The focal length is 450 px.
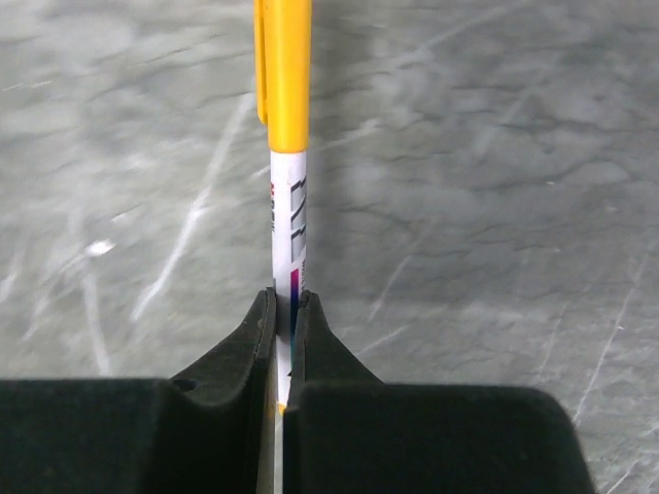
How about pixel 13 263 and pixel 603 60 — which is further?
pixel 13 263

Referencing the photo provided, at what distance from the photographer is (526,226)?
0.160 m

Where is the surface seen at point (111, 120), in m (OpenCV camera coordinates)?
(-0.072, -0.041, 0.142)

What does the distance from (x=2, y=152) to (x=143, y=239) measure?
0.055 metres

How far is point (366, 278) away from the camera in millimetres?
169

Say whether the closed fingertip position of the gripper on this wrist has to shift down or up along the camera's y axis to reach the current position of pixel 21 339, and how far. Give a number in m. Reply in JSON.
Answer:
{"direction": "down", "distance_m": 0.021}

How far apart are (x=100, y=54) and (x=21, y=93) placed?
0.101 feet

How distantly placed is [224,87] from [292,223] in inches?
1.97

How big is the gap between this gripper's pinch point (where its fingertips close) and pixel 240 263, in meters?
0.029

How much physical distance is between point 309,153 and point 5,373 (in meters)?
0.165

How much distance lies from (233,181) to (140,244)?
0.044 m

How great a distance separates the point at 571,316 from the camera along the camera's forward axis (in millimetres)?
177

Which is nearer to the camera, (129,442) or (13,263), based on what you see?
(129,442)

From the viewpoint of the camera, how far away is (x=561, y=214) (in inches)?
6.24

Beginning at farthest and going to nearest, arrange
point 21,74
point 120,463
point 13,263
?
point 13,263 > point 21,74 > point 120,463

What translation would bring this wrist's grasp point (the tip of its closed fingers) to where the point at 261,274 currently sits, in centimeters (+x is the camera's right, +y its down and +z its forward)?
(-1.3, -0.8, 1.9)

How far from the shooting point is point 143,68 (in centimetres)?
13.6

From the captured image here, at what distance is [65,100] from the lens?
0.139m

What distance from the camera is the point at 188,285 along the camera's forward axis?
169 mm

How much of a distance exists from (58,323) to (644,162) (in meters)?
0.224

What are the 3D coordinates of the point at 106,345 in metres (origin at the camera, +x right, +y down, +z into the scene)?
(-0.093, 0.041, 0.181)

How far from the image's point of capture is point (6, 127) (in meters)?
0.142

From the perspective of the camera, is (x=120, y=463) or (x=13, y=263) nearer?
(x=120, y=463)

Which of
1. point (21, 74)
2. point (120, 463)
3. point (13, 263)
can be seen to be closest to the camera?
point (120, 463)

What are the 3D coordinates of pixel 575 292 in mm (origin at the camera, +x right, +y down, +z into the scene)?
(92, 17, 172)

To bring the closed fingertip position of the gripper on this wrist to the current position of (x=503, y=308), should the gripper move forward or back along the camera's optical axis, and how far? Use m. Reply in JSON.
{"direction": "forward", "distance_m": 0.026}

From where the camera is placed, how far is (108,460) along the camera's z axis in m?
0.030
